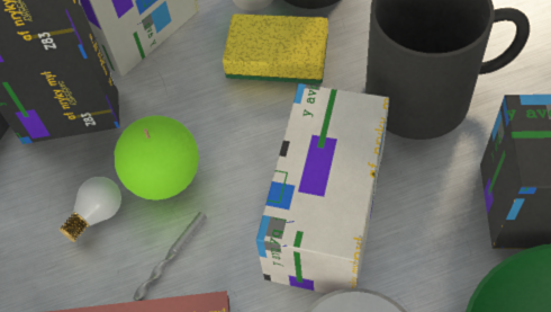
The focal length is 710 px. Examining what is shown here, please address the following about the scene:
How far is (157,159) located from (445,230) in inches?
8.67

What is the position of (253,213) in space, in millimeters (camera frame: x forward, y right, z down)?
(560, -17, 45)

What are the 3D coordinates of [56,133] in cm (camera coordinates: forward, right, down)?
(60.0, -18.8, -1.9)

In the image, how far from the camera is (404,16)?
22.60 inches

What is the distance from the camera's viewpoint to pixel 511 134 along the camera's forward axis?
471mm

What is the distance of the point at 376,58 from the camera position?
20.88 inches

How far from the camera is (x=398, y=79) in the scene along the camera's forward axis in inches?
20.63

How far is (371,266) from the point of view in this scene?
1.748 feet

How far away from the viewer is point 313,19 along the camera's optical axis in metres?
0.621

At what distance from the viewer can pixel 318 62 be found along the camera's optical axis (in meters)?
0.598

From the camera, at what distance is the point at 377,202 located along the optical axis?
1.831ft

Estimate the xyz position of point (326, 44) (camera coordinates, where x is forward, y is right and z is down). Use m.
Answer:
(0.634, 0.045, -0.099)

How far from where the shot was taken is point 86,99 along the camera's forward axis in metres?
0.566
